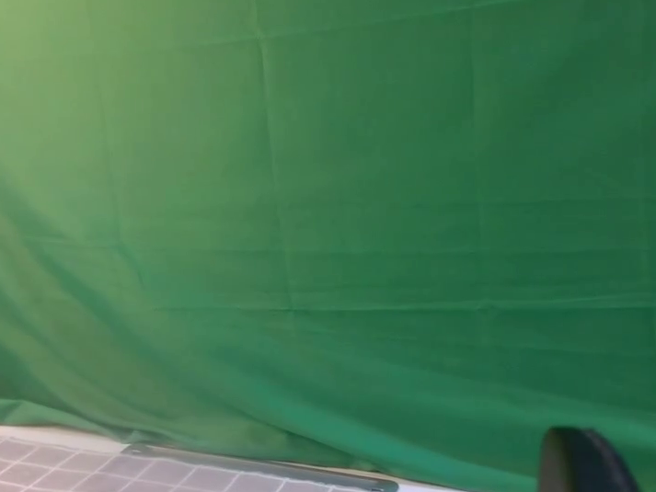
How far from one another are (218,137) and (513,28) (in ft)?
0.943

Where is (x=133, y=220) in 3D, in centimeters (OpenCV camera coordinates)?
(-19.6, -2.6, 84.8)

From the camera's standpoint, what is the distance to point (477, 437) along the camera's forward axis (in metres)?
0.748

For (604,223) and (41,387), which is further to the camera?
(41,387)

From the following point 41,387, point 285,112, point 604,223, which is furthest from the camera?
point 41,387

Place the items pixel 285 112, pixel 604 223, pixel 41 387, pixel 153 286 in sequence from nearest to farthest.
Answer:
pixel 604 223 < pixel 285 112 < pixel 153 286 < pixel 41 387

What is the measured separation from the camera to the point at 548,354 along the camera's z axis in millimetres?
712

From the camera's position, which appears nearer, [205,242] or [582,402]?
[582,402]

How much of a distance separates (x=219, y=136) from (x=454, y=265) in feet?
0.824

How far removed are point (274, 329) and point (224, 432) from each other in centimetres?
13.2

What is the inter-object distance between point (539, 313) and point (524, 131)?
6.10 inches

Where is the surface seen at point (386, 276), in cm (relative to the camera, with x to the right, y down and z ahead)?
(5.3, 2.8, 75.2)

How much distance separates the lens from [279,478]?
782 millimetres

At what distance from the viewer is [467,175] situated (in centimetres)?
70.2

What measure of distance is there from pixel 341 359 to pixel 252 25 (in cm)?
31.6

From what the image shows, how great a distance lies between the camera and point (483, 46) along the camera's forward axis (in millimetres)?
673

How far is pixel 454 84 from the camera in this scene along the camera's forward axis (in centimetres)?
68.8

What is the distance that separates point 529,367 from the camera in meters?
0.721

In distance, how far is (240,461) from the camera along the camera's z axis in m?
0.819

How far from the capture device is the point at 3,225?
92.0cm

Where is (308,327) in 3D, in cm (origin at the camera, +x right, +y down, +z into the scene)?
(-1.8, 7.9, 79.6)

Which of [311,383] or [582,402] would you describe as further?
[311,383]

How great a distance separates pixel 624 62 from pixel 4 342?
0.718 meters
